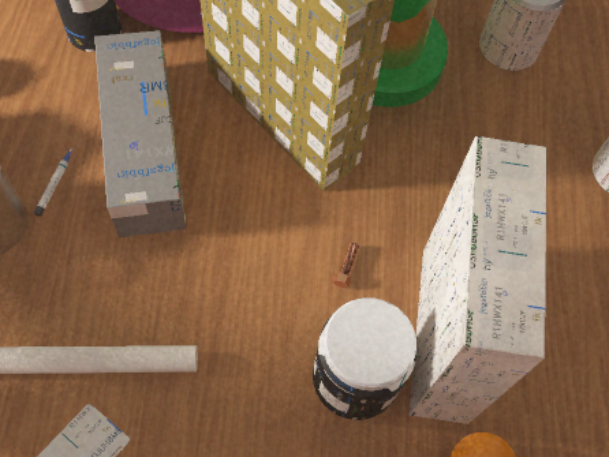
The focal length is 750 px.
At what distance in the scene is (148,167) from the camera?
74.6 centimetres

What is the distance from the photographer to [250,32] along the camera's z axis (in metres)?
0.728

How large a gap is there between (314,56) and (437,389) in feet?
0.997

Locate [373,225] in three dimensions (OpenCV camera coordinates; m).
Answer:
(0.074, -0.003, 0.804)

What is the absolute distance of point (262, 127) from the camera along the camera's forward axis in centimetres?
84.9

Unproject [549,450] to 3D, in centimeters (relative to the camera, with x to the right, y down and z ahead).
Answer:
(23.5, 21.3, 70.4)

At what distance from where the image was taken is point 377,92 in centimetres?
84.6

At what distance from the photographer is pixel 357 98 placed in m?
0.699

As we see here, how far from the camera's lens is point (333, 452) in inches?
27.38

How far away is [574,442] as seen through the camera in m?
0.709

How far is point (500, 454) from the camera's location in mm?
647

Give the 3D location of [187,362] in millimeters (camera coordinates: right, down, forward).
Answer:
(-109, 125, 704)

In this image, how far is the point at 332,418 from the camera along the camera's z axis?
710mm
